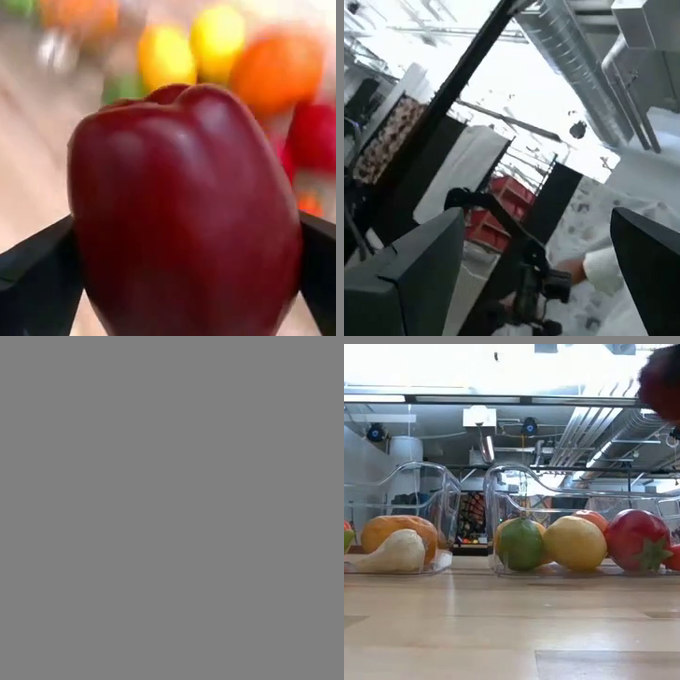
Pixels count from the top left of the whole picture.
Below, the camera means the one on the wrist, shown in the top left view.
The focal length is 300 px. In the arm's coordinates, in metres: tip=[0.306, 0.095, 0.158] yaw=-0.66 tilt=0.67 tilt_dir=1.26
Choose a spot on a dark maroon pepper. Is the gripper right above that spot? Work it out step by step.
Dark maroon pepper: at (186, 205)
Where the gripper would land: (192, 221)
Error right in the picture: about 0.007 m
Error up in the picture: about -0.002 m
Picture right, in the arm's axes = (cos(yaw), sin(yaw)) = (cos(-0.66), sin(-0.66)) = (0.790, -0.613)
Picture up, in the arm's axes = (-sin(yaw), cos(yaw)) = (0.613, 0.790)
Move = error right * picture right + error up * picture up = 0.007 * (0.790, -0.613) + (-0.002) * (0.613, 0.790) = (0.004, -0.006) m
Target = tip + move = (0.306, 0.095) + (0.004, -0.006) = (0.310, 0.089) m
Length of the move = sqrt(0.004^2 + (-0.006)^2) = 0.007 m
Lined up (within 0.02 m)? 0.007 < 0.02, so yes
